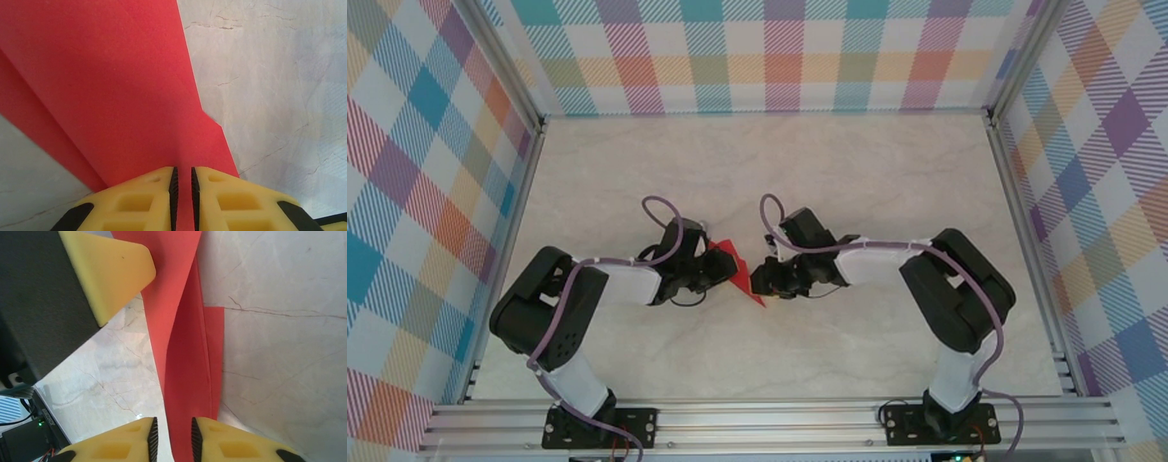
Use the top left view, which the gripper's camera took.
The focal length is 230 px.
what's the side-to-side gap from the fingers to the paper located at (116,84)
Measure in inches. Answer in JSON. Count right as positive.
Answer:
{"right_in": -0.9}
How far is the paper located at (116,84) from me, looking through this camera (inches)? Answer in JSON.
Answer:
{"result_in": 3.0}
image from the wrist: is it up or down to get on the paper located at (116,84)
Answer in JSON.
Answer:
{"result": "up"}
